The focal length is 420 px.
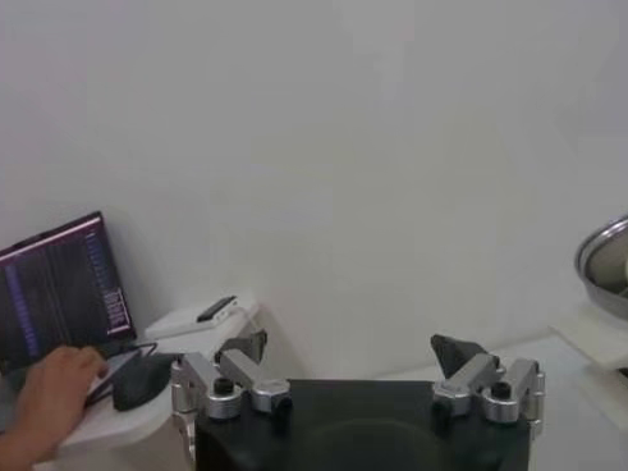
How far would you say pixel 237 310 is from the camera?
0.720 metres

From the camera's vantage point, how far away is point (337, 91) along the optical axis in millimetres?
661

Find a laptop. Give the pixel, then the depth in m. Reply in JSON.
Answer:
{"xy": [53, 288], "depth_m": 0.842}

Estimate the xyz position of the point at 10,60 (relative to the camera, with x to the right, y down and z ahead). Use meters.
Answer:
(-0.557, -0.321, 0.796)

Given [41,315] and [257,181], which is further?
[41,315]

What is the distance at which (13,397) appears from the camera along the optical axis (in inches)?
27.23

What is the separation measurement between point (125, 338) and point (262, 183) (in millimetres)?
394

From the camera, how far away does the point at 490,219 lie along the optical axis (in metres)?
0.645

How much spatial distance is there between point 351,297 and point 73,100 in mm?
615

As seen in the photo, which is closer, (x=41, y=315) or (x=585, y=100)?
(x=585, y=100)

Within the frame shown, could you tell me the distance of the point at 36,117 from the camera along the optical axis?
809 mm

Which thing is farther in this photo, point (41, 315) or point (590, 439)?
point (41, 315)

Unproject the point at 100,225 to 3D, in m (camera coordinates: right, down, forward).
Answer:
(-0.395, -0.018, 0.796)

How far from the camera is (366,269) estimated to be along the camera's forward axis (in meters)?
0.715

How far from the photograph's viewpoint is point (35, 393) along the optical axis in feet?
1.689

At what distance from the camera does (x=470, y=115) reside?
618mm

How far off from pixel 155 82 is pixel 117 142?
13.4cm

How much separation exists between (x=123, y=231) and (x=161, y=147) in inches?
7.19
